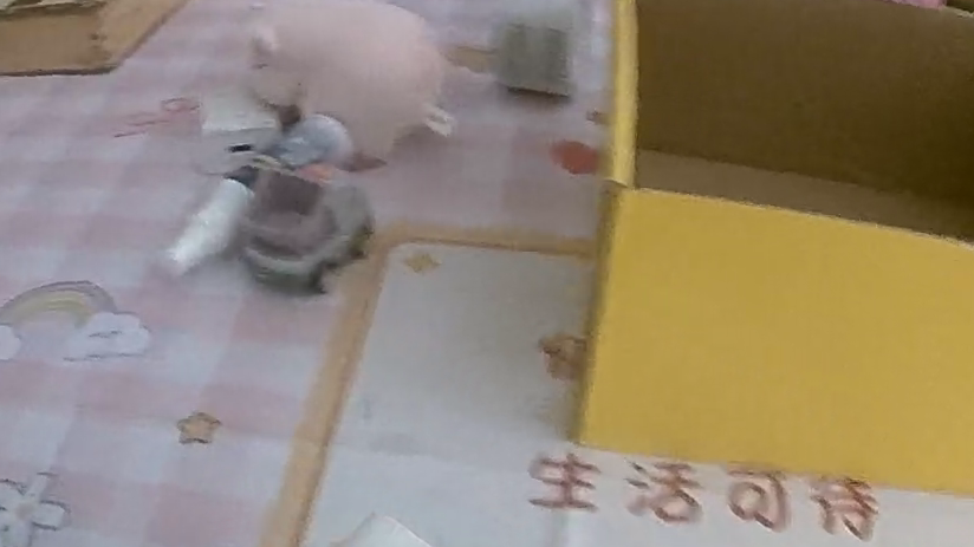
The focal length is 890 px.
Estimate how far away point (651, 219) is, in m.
0.24
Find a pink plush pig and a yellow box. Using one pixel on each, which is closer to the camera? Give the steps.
Pink plush pig: at (362, 62), depth ≈ 42.4 cm
Yellow box: at (888, 248), depth ≈ 22.7 cm
Compare the depths: 22.7 < 42.4
Closer: yellow box
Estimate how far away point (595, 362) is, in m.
0.29
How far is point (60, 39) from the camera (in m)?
0.56
